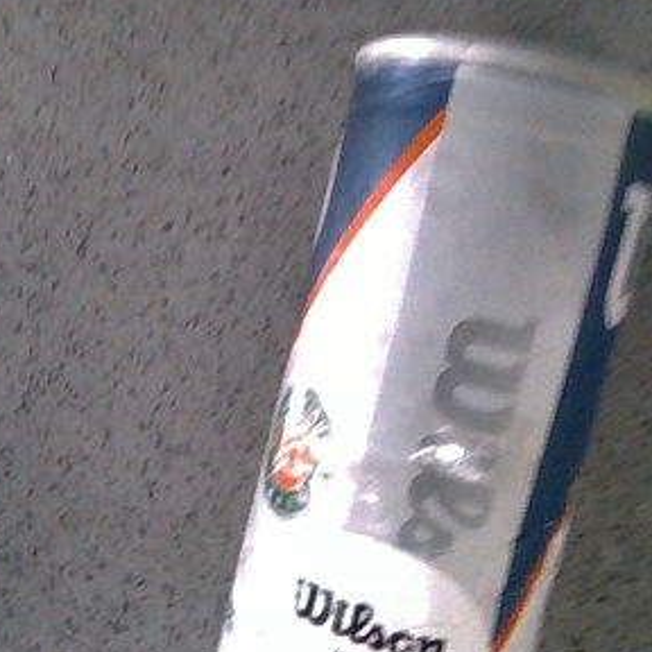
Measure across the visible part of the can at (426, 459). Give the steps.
Physical size ≈ 6.5 cm
Edges: (272, 423), (567, 493)
Apparent size = √((567 - 272)² + (493 - 423)²) = 303 px
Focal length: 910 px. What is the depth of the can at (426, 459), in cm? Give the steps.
Distance from the camera = focal length · physical size / apparent size = 910 · 6.5 / 303 = 19.5 cm
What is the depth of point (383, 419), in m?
0.18
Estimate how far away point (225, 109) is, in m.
0.28
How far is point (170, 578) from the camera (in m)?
0.28
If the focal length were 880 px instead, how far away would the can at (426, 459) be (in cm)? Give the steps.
Distance from the camera = focal length · physical size / apparent size = 880 · 6.5 / 303 = 18.9 cm
